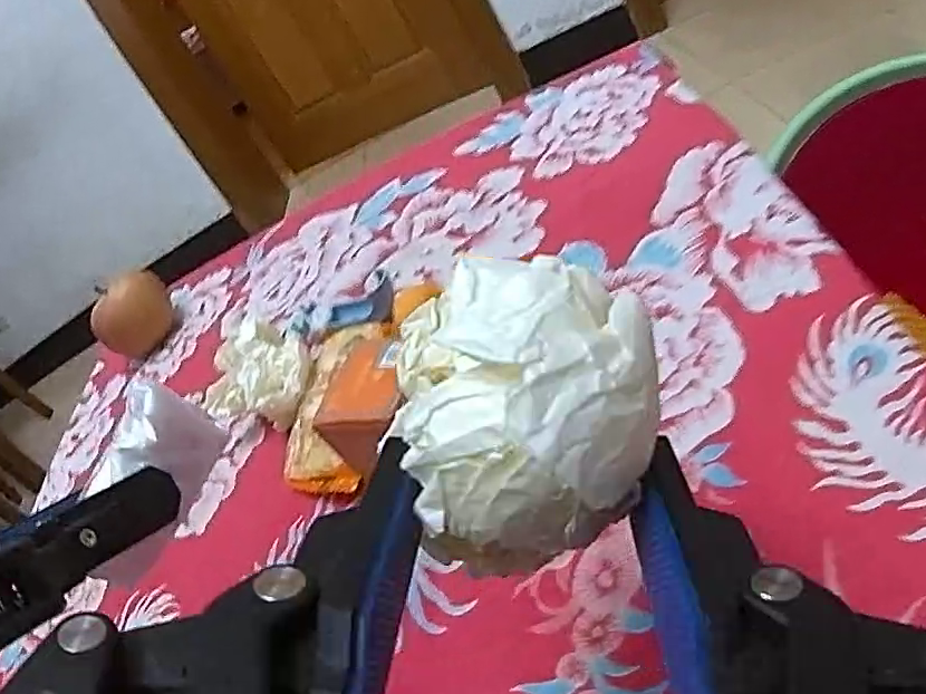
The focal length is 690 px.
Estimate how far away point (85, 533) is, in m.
0.146
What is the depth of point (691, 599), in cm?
7.8
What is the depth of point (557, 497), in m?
0.103
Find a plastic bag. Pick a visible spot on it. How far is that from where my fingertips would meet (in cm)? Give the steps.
Where the fingertips would meet: pixel (528, 471), depth: about 12.9 cm
Plastic bag: pixel (529, 421), depth: about 10.7 cm
Forward = object depth - fingertip depth = 10.7 - 12.9 = -2.2 cm
Right of the fingertips: about 0.0 cm
Down from the fingertips: about -1.5 cm
Total distance = sqrt(forward^2 + right^2 + down^2) = sqrt((-2.2)^2 + 0.0^2 + (-1.5)^2) = 2.7 cm
